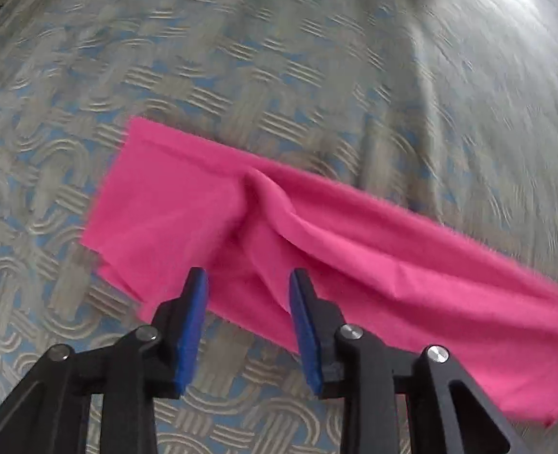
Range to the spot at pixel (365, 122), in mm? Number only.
233
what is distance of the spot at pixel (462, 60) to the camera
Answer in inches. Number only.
10.7
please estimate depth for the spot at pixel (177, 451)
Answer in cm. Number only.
17.3
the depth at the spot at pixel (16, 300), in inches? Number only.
6.6
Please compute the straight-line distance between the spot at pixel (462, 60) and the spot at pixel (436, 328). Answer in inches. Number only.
12.0
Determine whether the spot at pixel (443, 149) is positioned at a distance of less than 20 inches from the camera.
Yes.
